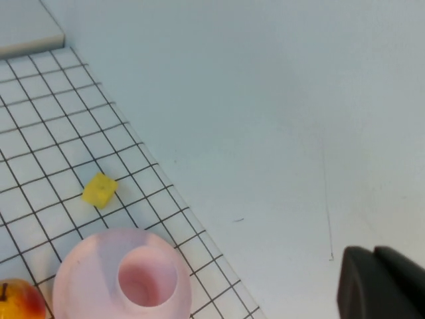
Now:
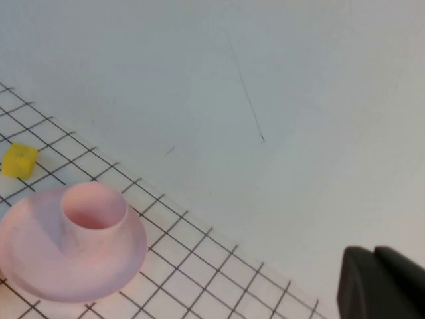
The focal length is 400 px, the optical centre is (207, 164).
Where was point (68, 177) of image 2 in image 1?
[139, 215]
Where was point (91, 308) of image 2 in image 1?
out of view
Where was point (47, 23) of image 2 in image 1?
[158, 69]
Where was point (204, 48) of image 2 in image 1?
[300, 159]
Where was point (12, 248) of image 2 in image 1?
[69, 284]
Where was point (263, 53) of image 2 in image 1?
[361, 193]
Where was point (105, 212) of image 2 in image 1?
[158, 277]
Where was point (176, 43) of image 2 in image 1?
[272, 141]
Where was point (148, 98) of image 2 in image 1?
[231, 172]
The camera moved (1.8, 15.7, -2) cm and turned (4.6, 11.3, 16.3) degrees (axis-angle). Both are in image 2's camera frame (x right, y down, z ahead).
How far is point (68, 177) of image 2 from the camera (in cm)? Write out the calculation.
Same point in image 1: (139, 215)
Lens distortion: small
With the camera's turn undone = (139, 215) rotated by (-4.6, -11.3, -16.3) degrees = (77, 281)
Disparity in y = 281 - 177 = 104 px
Pixels from centre = 281 - 164 = 117 px
Depth = (focal length * move down - pixels from centre * move ahead) / disparity = (400 * 15.7 - 117 * (-2)) / 104 = (6280 - (-234)) / 104 = 6514 / 104 = 62.6 cm
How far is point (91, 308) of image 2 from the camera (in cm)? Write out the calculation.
Same point in image 1: out of view, so can't triangulate
Estimated depth ~ 49.9 cm
